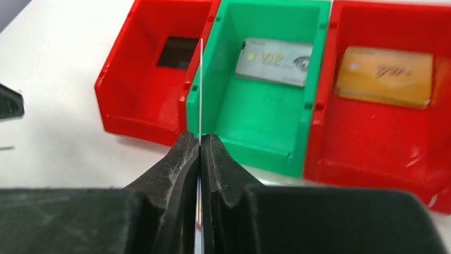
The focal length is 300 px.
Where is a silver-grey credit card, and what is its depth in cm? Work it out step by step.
Position in the image: (274, 60)
Edges: (270, 81), (277, 40)
Apparent span = √((277 - 270)² + (81 - 40)²) = 42 px
True span ≈ 5.4 cm
Distance = focal length · true span / apparent span = 300 · 5.4 / 42 = 38.6 cm
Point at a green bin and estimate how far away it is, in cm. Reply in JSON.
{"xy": [256, 111], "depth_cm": 35.8}
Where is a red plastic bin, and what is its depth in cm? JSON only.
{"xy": [389, 146], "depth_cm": 29.8}
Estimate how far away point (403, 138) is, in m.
0.298
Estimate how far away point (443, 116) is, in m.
0.268
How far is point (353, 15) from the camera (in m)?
0.302
